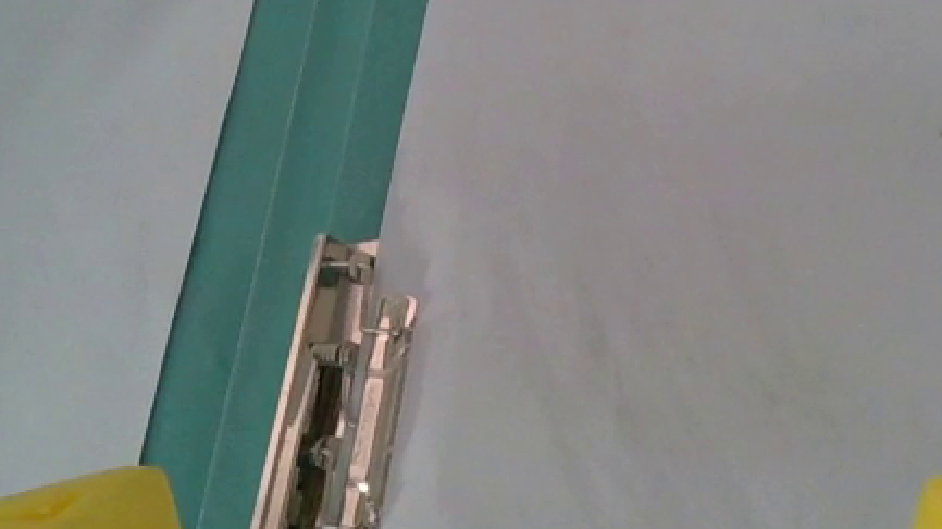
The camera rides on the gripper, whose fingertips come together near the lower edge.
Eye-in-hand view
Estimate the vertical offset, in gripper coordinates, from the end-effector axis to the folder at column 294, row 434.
2.9 inches down.
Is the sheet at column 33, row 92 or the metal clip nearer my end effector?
The metal clip.
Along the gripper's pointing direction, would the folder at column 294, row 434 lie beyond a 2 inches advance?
Yes.
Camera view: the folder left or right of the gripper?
Left.
